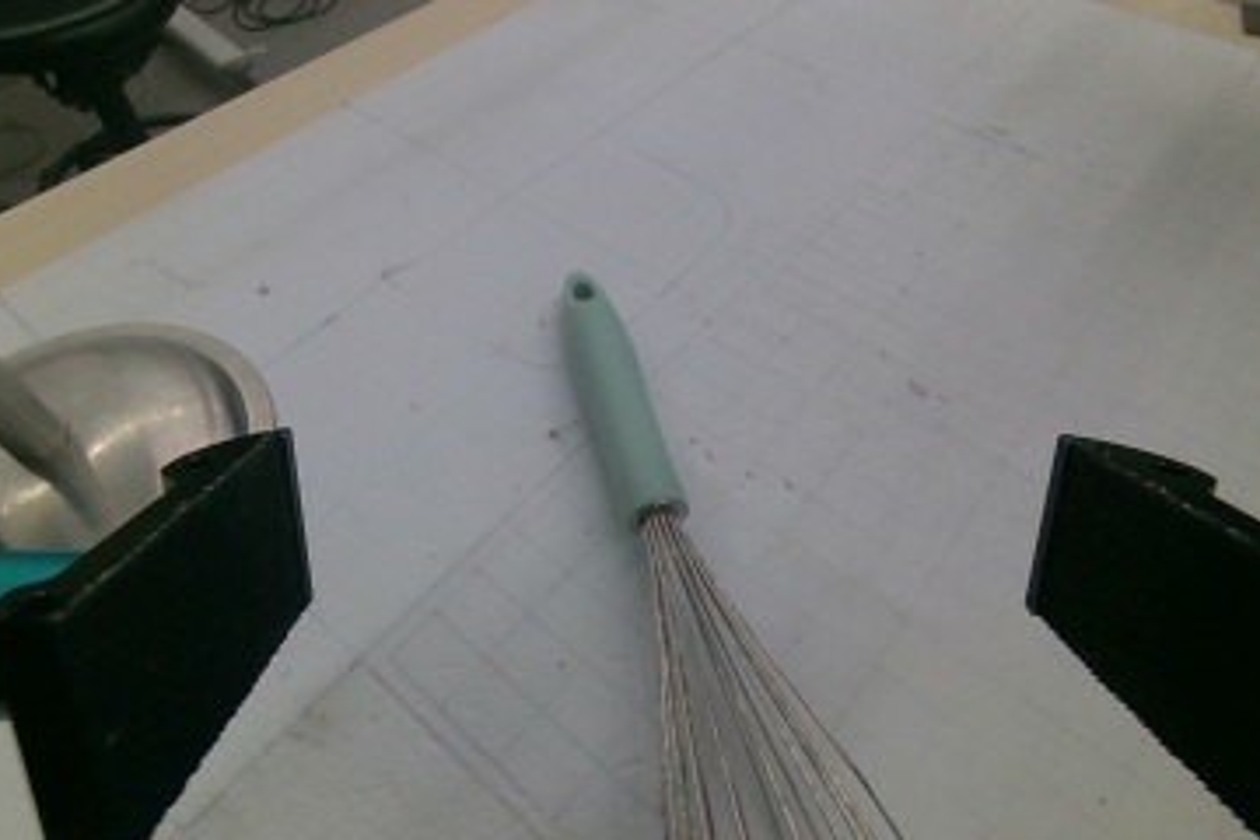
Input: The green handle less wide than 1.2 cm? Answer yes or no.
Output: No.
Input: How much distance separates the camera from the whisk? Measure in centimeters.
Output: 21.8 cm.
